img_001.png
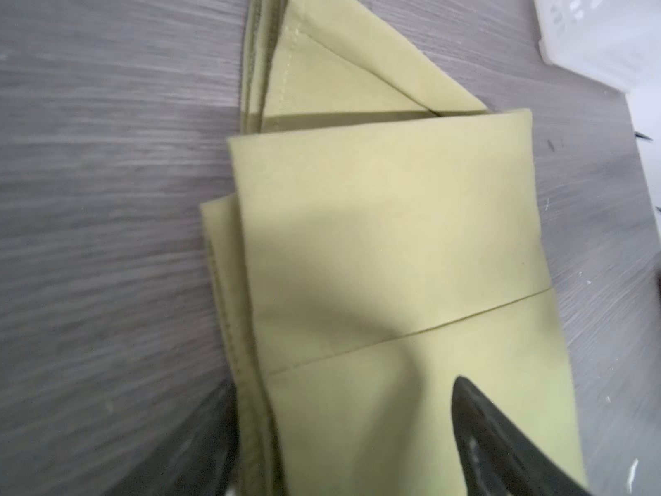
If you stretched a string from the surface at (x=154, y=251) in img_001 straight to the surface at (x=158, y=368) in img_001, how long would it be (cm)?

Around 3.6 centimeters, point to point.

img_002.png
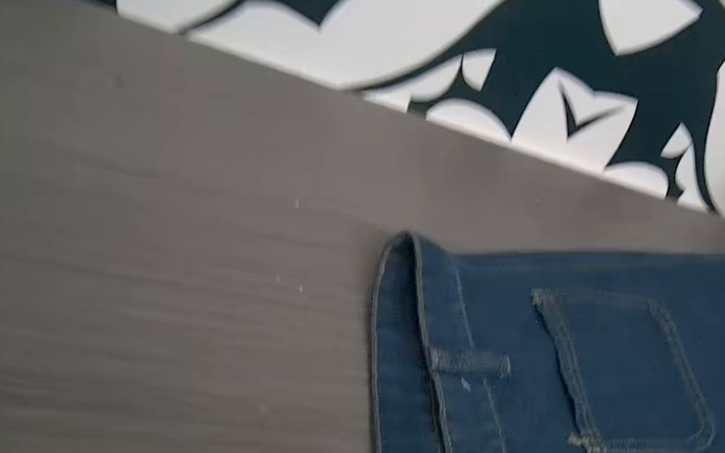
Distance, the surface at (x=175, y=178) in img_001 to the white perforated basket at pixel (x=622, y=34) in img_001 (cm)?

~34.1 centimeters

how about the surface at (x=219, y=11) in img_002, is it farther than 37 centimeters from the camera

yes

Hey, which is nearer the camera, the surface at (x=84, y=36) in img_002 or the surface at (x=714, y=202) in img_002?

Should be the surface at (x=84, y=36) in img_002.

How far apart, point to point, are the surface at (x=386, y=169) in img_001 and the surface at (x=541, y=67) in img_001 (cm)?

26.4 centimeters

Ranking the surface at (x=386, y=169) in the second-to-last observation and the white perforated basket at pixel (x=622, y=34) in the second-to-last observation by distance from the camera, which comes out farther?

The white perforated basket at pixel (x=622, y=34) in the second-to-last observation, by depth.

